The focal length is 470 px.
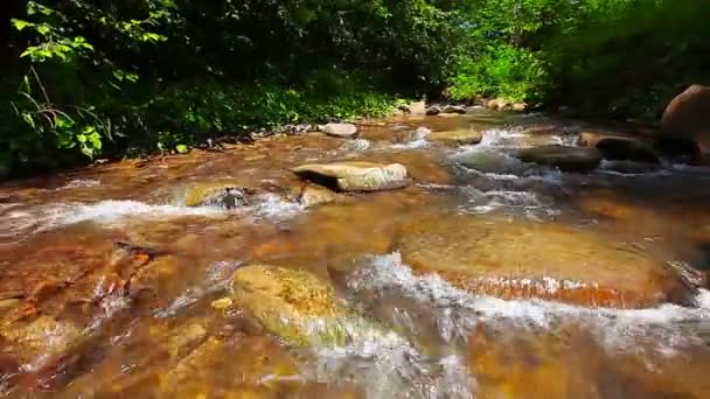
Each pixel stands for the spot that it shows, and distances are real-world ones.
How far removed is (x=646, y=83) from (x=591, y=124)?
4.59 feet

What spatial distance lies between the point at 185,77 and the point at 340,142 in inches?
131

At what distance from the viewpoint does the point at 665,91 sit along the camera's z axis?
864 cm

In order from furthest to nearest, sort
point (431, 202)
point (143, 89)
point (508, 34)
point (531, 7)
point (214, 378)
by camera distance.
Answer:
point (508, 34)
point (531, 7)
point (143, 89)
point (431, 202)
point (214, 378)

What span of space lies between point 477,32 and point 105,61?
15.4 meters

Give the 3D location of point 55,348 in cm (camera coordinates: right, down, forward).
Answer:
(-153, 76, 243)

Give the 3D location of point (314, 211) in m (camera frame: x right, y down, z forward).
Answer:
(-0.38, 0.12, 4.52)

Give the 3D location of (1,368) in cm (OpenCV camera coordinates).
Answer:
(-168, 80, 226)

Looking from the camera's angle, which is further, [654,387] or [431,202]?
[431,202]

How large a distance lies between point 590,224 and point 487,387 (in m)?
2.44

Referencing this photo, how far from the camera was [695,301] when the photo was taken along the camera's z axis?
2.91m

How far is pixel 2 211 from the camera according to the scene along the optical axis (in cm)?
441

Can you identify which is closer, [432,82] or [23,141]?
[23,141]

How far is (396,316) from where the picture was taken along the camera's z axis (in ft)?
9.13

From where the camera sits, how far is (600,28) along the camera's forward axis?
393 inches

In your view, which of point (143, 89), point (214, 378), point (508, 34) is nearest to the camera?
point (214, 378)

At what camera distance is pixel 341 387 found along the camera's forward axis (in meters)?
2.24

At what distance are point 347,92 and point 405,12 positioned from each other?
4.47m

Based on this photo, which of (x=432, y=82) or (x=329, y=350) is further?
(x=432, y=82)

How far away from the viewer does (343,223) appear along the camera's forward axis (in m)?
4.18

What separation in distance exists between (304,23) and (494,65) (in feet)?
25.2

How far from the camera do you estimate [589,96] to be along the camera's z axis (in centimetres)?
1020

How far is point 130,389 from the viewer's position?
7.09ft
